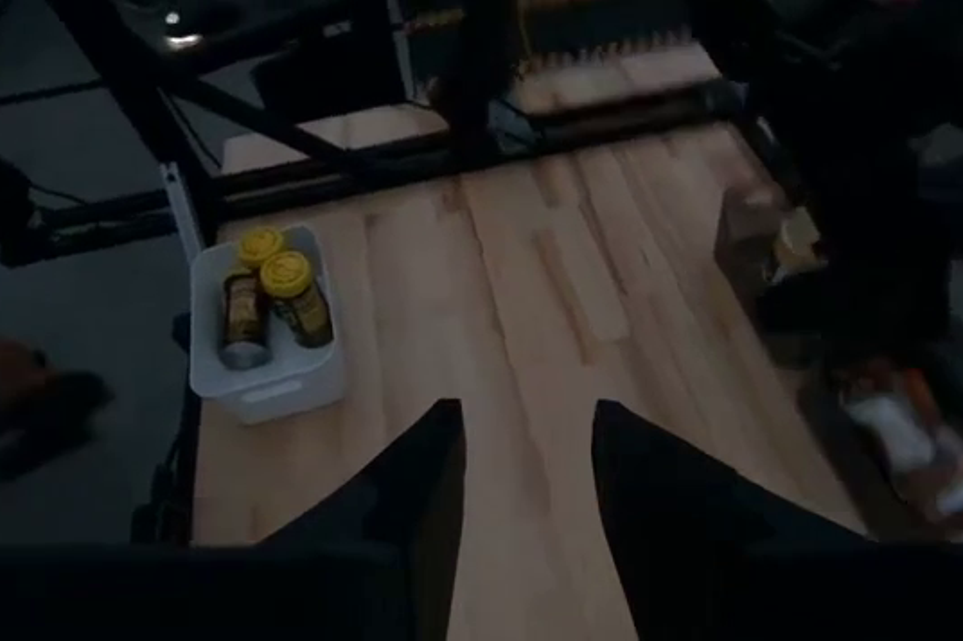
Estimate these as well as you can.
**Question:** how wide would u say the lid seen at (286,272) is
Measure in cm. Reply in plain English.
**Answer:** A grasp on the lid seen at (286,272) requires a jaw opening of about 5.0 cm.

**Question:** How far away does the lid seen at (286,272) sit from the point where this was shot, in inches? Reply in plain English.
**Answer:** The camera is separated from the lid seen at (286,272) by 22.5 in.

